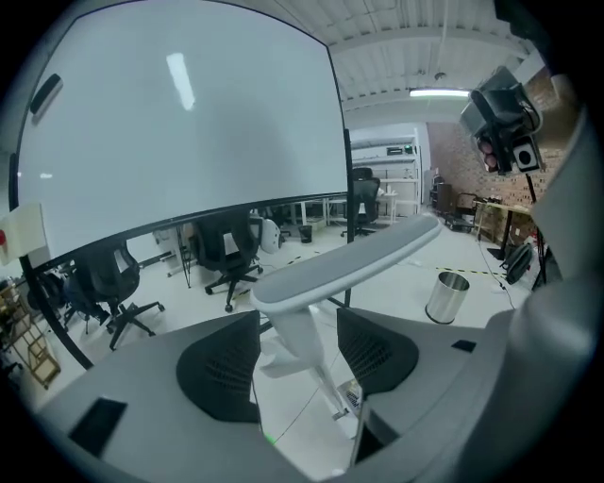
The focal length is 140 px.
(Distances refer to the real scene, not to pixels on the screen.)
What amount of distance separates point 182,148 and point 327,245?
7.170ft

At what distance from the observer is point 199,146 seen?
0.889 feet

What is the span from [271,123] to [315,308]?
3.797ft

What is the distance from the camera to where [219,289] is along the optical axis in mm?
1350

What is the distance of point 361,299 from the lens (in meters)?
1.059

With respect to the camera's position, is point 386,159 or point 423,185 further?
point 423,185

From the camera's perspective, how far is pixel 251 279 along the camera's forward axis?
1.298 meters

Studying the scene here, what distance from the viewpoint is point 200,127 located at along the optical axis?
0.259 meters

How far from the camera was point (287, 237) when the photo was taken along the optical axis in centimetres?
288.2

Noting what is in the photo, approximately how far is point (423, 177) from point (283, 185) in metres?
7.993

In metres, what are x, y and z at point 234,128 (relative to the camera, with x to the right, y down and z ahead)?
(-0.167, -0.288, 0.310)

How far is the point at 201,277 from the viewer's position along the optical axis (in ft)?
5.176

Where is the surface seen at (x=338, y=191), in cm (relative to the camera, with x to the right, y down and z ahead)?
(18.6, -20.1, 61.5)

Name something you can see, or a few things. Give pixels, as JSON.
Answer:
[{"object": "white stem", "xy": [299, 335]}, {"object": "trash can", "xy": [446, 295]}, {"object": "grey handle bar", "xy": [349, 264]}]

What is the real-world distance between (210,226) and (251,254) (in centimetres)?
38.2

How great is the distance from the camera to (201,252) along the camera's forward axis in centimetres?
97.5

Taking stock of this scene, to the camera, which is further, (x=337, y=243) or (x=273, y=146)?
(x=337, y=243)

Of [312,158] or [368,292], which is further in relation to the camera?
[368,292]
